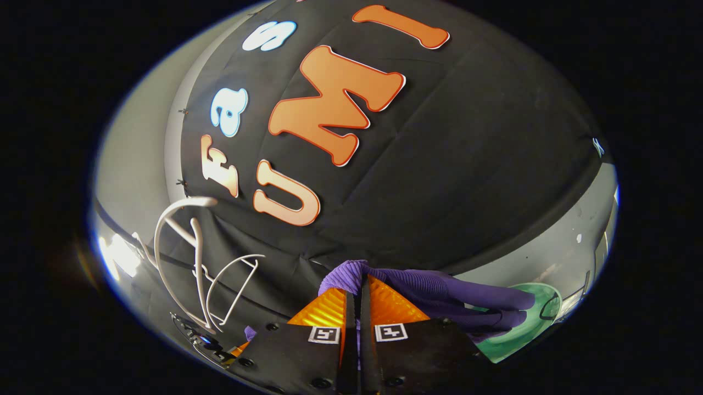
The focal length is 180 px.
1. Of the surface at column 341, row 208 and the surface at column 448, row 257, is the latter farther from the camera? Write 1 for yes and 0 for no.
1
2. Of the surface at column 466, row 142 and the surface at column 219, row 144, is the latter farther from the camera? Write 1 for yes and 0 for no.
1
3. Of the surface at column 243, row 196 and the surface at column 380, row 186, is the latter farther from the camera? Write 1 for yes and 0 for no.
0
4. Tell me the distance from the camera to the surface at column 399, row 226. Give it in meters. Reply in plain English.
0.714 m.
